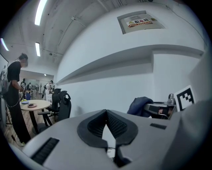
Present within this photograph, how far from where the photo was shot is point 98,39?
0.500 metres

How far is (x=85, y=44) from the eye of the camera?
2.247ft

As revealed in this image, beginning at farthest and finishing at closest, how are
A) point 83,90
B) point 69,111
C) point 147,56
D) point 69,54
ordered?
point 69,54, point 83,90, point 69,111, point 147,56

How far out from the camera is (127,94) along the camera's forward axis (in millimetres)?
446

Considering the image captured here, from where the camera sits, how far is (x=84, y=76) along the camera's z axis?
837mm

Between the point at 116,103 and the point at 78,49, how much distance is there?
116.1cm

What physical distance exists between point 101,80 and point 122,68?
28.7 cm

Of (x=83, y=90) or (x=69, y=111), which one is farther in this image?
(x=83, y=90)

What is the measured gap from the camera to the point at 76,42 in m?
1.061

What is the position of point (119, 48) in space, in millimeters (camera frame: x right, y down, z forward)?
(112, -287, 333)

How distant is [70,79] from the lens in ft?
4.085

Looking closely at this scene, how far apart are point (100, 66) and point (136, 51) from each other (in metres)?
0.433

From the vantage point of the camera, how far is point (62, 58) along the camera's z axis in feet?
6.638

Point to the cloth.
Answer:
(142,105)

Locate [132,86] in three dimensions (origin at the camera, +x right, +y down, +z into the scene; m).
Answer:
(0.244, 0.016, 0.424)

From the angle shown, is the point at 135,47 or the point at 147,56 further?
the point at 147,56

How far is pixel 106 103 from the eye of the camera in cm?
56.5

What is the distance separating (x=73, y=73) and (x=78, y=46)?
631 mm
